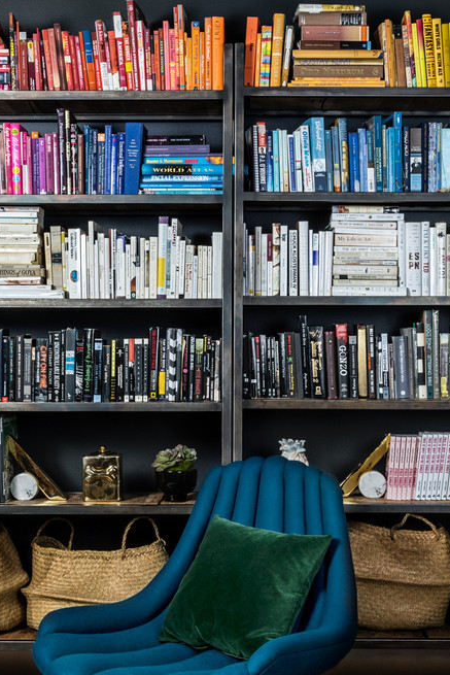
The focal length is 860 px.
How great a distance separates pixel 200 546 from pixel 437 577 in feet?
3.10

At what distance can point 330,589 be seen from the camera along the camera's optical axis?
2.36 meters

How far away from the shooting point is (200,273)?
10.4 feet

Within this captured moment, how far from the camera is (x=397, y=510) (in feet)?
10.0

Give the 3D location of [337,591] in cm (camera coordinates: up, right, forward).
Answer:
(-69, 31, 235)

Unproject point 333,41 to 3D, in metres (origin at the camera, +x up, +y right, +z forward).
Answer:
(1.07, 0.39, 3.14)

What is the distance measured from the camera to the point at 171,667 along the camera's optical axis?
2265 millimetres

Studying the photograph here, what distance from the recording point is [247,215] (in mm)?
3463

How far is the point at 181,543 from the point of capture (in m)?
2.74

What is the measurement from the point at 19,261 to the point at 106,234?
344 millimetres

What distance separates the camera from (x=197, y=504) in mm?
2782

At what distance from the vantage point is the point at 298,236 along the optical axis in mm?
3161

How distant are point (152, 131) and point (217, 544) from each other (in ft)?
5.55

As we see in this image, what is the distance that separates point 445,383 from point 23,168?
5.71 ft

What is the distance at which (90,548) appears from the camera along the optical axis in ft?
11.4

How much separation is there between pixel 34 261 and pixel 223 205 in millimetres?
720

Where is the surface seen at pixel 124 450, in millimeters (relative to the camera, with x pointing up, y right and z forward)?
(-456, -406, 3478)

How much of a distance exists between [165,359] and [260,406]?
0.39m
